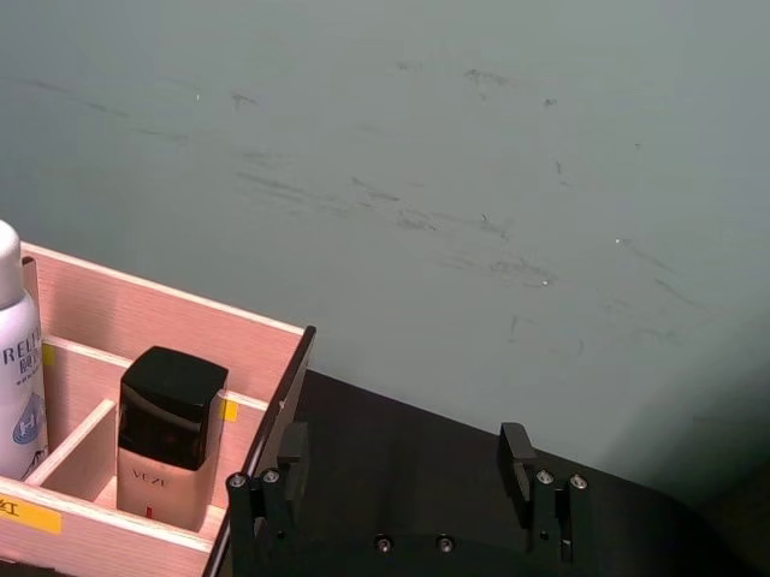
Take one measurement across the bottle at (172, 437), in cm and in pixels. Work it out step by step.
True size: about 4.3 cm
Endpoints: (118, 432), (219, 443)
Size in the image = sqrt((219 - 118)^2 + (443 - 432)^2) = 102 px
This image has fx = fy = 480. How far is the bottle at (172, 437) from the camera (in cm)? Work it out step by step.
Depth = focal length * true size / size in the image = 480 * 4.3 / 102 = 20.2 cm
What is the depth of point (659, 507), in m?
0.428
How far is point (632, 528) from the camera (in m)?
0.397
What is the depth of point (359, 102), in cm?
35.3
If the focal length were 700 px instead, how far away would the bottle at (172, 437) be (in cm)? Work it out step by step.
Depth = focal length * true size / size in the image = 700 * 4.3 / 102 = 29.5 cm
